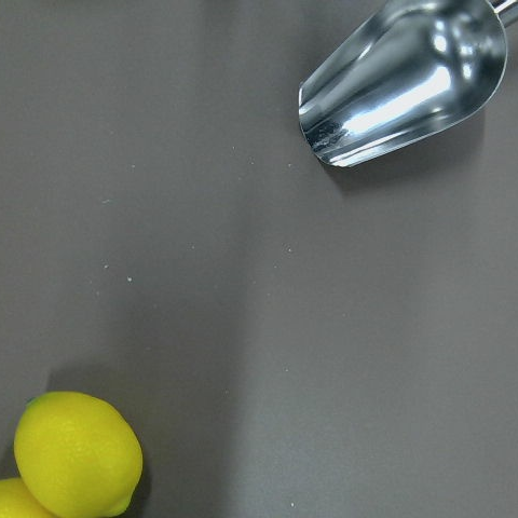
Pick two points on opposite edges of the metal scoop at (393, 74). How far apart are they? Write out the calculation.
Actual size ≈ 14.9 cm
Endpoints: (299, 115), (506, 27)
Size in the image = √((506 - 299)² + (115 - 27)²) = 225 px
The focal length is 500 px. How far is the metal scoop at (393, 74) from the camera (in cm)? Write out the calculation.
Depth = focal length × actual size / size in the image = 500 × 14.9 / 225 = 33.1 cm
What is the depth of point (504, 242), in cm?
36.6
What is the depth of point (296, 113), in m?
0.370
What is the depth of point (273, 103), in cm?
37.1
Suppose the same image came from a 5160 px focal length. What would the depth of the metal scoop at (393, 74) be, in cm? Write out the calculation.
Depth = focal length × actual size / size in the image = 5160 × 14.9 / 225 = 341.7 cm
